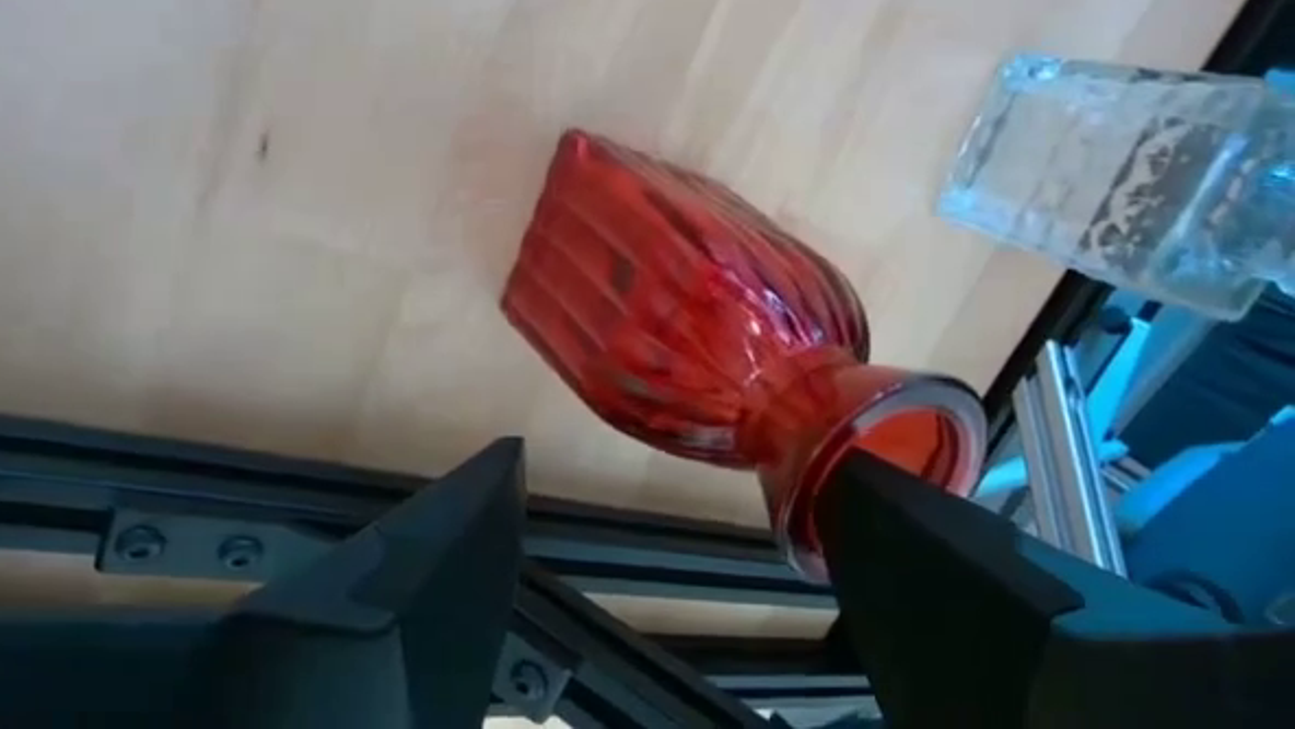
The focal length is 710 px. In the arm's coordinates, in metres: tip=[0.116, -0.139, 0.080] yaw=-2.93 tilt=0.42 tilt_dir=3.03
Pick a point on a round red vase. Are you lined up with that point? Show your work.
Round red vase: at (690, 316)
Going straight down, the gripper lands at: (612, 399)
Offset right in the image ≈ 0.012 m
Offset up in the image ≈ 0.017 m
Image right, in the arm's axes = (cos(yaw), sin(yaw)) = (cos(-2.93), sin(-2.93)) = (-0.978, -0.210)
Image up, in the arm's axes = (-sin(yaw), cos(yaw)) = (0.210, -0.978)
Move = offset right × image right + offset up × image up = 0.012 × (-0.978, -0.210) + 0.017 × (0.210, -0.978) = (-0.008, -0.019) m
Target = tip + move = (0.116, -0.139) + (-0.008, -0.019) = (0.108, -0.158) m
Distance to move = √((-0.008)² + (-0.019)²) = 0.021 m
Lined up (within 0.02 m)? 0.021 ≥ 0.02, so no
